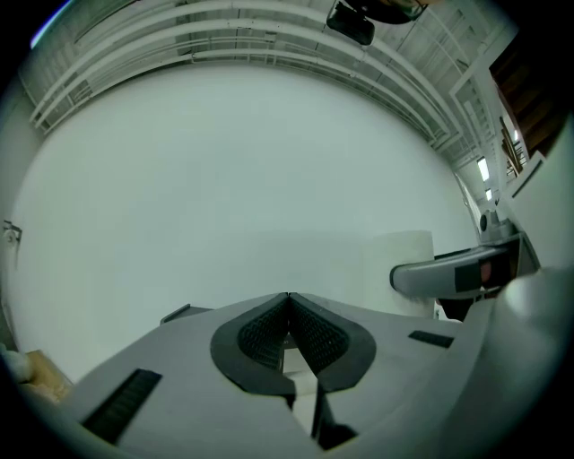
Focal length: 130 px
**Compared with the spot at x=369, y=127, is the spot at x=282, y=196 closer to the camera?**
yes

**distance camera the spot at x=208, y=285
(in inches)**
~8.0 inches

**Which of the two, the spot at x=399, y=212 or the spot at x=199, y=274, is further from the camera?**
the spot at x=399, y=212

